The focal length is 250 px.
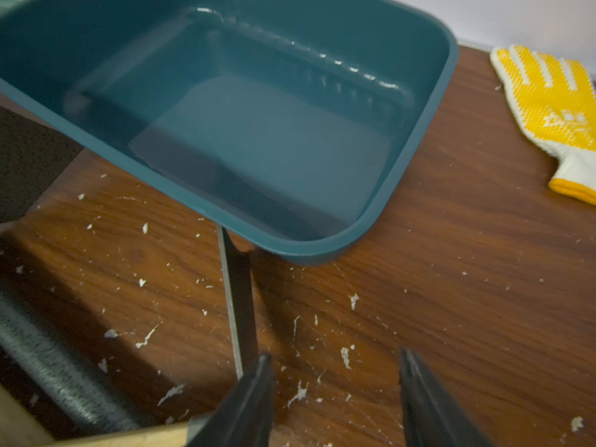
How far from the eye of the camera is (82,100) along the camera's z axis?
0.958 feet

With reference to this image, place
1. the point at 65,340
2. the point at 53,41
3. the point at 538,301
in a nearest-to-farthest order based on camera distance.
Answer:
the point at 538,301 < the point at 65,340 < the point at 53,41

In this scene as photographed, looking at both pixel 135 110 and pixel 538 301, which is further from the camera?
pixel 135 110

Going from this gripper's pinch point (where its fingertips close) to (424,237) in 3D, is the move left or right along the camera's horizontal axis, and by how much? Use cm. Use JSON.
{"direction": "right", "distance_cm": 8.9}

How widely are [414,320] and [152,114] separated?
12.58 inches

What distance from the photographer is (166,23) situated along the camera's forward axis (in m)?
0.33

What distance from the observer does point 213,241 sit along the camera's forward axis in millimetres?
221

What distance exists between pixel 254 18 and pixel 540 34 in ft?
1.16

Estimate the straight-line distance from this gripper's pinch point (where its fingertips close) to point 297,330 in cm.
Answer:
9.4

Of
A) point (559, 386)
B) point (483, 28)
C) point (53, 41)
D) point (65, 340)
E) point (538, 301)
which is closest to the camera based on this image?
point (559, 386)

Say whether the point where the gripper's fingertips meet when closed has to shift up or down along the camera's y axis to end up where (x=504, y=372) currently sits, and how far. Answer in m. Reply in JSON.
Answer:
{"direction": "down", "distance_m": 0.043}

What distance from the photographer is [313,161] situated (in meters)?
0.24

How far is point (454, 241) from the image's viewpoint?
194 millimetres

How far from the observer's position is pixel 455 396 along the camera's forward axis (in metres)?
0.15

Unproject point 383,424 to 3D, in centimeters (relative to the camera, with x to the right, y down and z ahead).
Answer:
(5.5, 11.8, 15.1)

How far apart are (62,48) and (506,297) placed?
446 mm

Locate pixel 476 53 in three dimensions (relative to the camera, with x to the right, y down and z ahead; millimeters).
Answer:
(224, -200, 290)

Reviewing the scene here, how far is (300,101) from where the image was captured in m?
0.28

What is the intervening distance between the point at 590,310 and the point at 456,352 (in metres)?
0.11

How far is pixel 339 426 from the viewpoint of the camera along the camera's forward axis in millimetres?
155

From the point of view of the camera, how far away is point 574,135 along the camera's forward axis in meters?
0.22

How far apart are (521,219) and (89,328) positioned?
1.161 ft

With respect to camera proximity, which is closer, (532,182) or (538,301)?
(538,301)

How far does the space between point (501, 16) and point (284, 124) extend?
30.1cm

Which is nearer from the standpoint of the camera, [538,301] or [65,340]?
[538,301]

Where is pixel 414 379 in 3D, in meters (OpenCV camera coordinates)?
(0.039, 0.048, 0.078)

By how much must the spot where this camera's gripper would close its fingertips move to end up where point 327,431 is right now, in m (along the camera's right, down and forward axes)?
(0.002, 0.070, 0.062)
